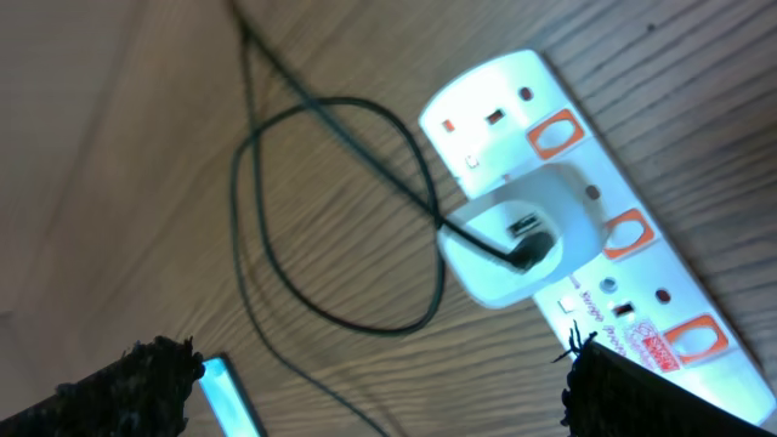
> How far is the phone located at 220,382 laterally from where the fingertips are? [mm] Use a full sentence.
The lateral offset of the phone located at 220,382 from the gripper fingertips is 188 mm to the left.
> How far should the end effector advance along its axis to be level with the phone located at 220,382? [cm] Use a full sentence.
The forward offset of the phone located at 220,382 from the gripper's fingertips along the gripper's axis is 25.3 cm.
